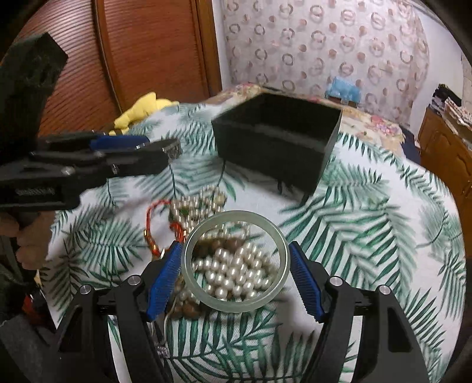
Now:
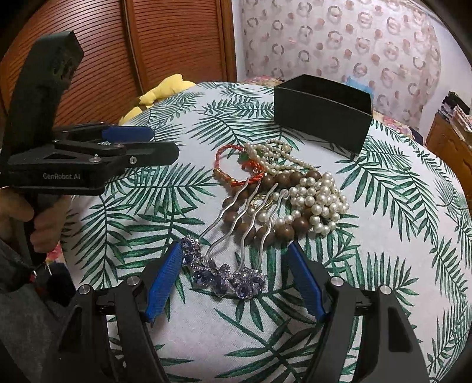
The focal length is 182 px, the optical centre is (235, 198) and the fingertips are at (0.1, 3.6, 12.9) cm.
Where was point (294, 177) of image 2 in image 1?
[213, 245]
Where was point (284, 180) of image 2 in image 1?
[203, 248]
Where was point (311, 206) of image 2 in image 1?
[220, 285]
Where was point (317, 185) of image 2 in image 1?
[230, 261]
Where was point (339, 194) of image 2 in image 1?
[265, 264]
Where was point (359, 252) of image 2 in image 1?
[279, 332]
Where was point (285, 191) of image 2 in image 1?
[199, 262]
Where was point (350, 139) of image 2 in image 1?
[302, 178]
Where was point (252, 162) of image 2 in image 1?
[176, 224]
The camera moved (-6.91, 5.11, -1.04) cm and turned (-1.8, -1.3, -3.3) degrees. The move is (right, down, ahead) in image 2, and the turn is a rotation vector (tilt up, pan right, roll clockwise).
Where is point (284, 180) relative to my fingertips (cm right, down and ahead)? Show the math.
In image 1: (203, 248)
Lens distortion: small
With the camera's turn undone = (203, 248) rotated by (1.8, 1.3, 3.3) degrees = (205, 240)
Disparity in x = 205 - 284 = -79 px
Pixels from centre = 205 - 235 = -30 px
Depth = (focal length * move right - pixels from centre * move ahead) / disparity = (182 * (-6.91) - (-30) * (-1.04)) / (-79) = (-1257.62 - 31.2) / (-79) = -1288.82 / (-79) = 16.3 cm
Right of the camera = (x - centre x) * depth / focal length = (284 - 235) * 16.3 / 182 = 4.4 cm
Down from the camera = (y - centre y) * depth / focal length = (180 - 198) * 16.3 / 182 = -1.6 cm
Offset = (right, down, depth) - fingertips = (4.4, -1.6, 16.3) - (0.1, 3.6, 12.9) = (4.3, -5.2, 3.4) cm
Between the fingers? no
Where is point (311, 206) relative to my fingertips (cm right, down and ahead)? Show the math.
In image 1: (220, 285)
Lens distortion: small
With the camera's turn undone = (220, 285) rotated by (1.8, 1.3, 3.3) degrees = (220, 277)
Disparity in x = 220 - 311 = -91 px
Pixels from centre = 220 - 235 = -15 px
Depth = (focal length * move right - pixels from centre * move ahead) / disparity = (182 * (-6.91) - (-15) * (-1.04)) / (-91) = (-1257.62 - 15.6) / (-91) = -1273.22 / (-91) = 14.0 cm
Right of the camera ≈ 6.3 cm
Down from the camera ≈ 0.6 cm
Offset = (right, down, depth) - fingertips = (6.3, 0.6, 14.0) - (0.1, 3.6, 12.9) = (6.2, -3.0, 1.1) cm
Between the fingers? no
